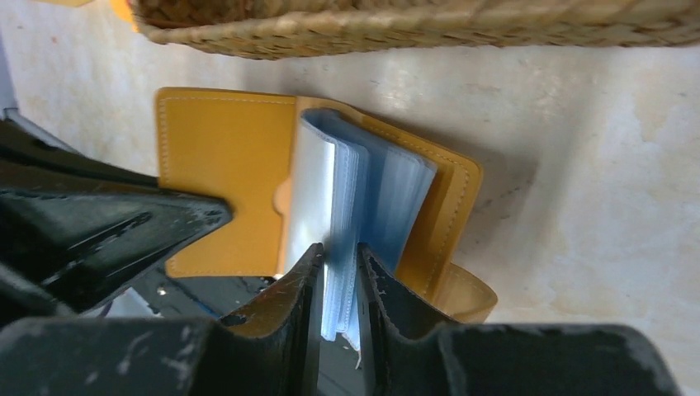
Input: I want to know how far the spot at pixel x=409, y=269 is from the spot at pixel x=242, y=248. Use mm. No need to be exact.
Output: 93
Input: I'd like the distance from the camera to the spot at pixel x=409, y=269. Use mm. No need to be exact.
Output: 140
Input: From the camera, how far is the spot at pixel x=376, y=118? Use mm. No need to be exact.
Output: 158
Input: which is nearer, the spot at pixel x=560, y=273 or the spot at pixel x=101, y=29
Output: spot at pixel x=560, y=273
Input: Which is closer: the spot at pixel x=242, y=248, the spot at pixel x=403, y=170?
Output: spot at pixel x=403, y=170
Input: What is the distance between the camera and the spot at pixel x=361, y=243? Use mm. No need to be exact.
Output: 138
